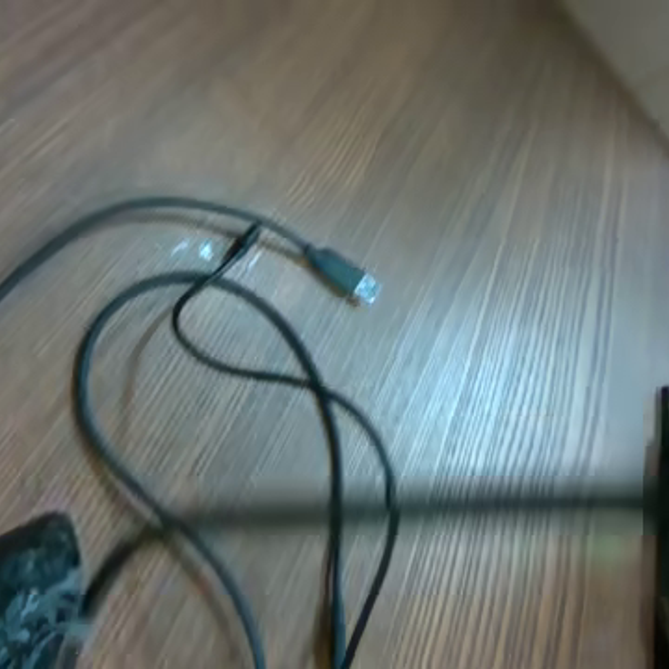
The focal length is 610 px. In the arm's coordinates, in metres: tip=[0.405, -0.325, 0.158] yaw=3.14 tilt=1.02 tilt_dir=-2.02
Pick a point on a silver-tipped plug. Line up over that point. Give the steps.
Silver-tipped plug: pixel (350, 281)
Spot straight below the gripper: (108, 578)
Offset right in the image ≈ 0.099 m
Offset up in the image ≈ 0.156 m
Image right, in the arm's axes = (cos(yaw), sin(yaw)) = (cos(3.14), sin(3.14)) = (-1.000, 0.002)
Image up, in the arm's axes = (-sin(yaw), cos(yaw)) = (-0.002, -1.000)
Move = offset right · image right + offset up · image up = 0.099 · (-1.000, 0.002) + 0.156 · (-0.002, -1.000) = (-0.099, -0.156) m
Target = tip + move = (0.405, -0.325) + (-0.099, -0.156) = (0.306, -0.481) m
Length of the move = √((-0.099)² + (-0.156)²) = 0.185 m
Lined up before the move (within 0.02 m)? 0.185 ≥ 0.02, so no
